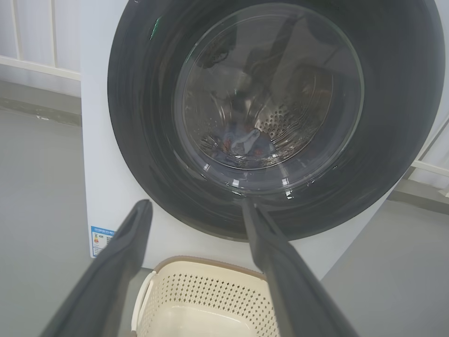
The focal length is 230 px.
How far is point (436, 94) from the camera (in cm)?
29.0
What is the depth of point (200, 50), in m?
0.341
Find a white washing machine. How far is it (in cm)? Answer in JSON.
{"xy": [263, 99], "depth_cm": 37.9}
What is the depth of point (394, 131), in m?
0.327
